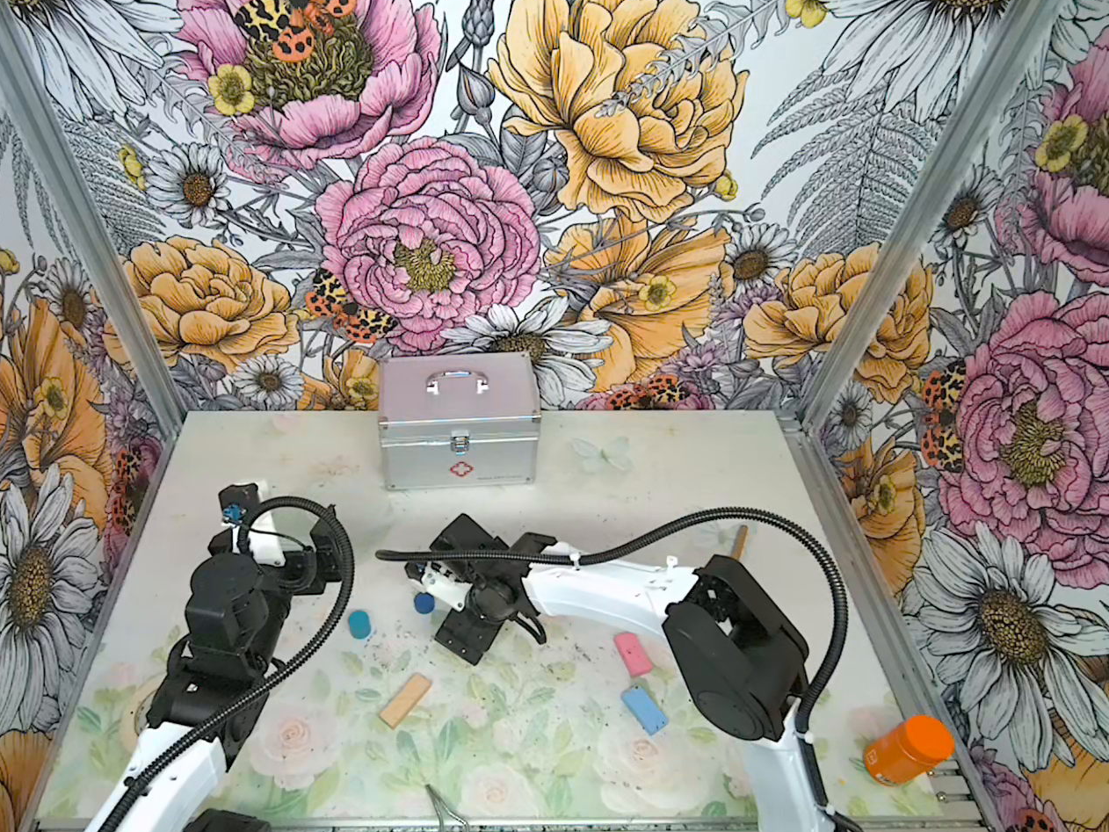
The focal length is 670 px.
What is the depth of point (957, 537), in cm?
92.2
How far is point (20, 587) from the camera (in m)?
0.832
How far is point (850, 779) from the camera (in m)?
0.834
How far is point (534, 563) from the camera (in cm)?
68.8
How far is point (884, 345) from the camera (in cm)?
107.3
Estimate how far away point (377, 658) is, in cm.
92.8
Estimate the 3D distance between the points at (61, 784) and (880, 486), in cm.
126.3
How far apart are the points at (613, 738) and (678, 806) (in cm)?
10.6
